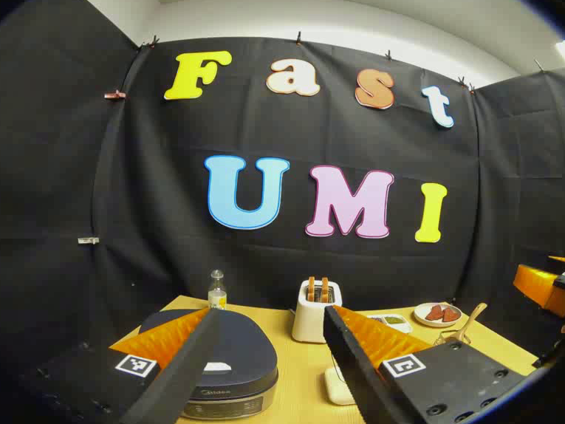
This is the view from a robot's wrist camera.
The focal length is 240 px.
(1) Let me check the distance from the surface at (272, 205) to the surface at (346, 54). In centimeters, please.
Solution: 90.1
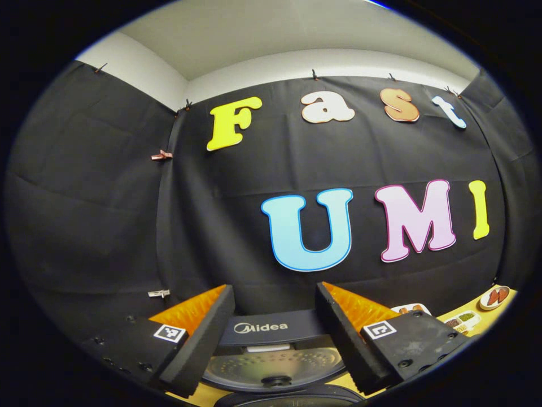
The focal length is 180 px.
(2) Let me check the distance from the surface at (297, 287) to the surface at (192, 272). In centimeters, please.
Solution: 42.1
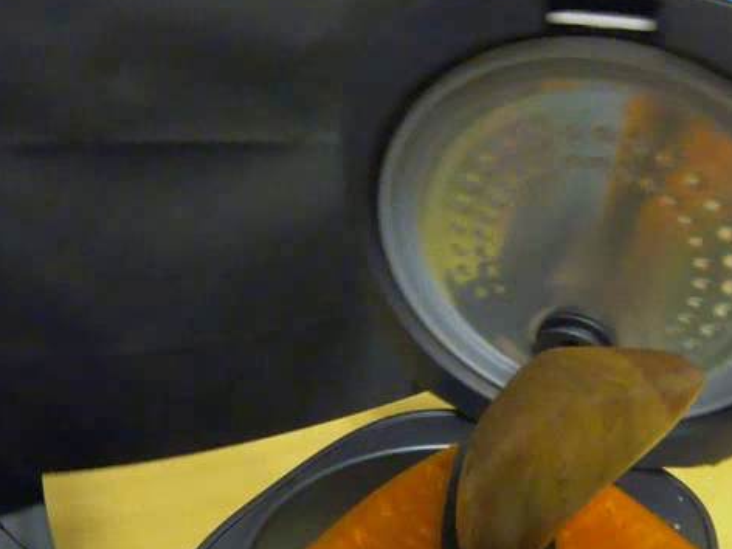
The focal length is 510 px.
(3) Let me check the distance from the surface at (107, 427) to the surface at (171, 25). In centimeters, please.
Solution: 88.9
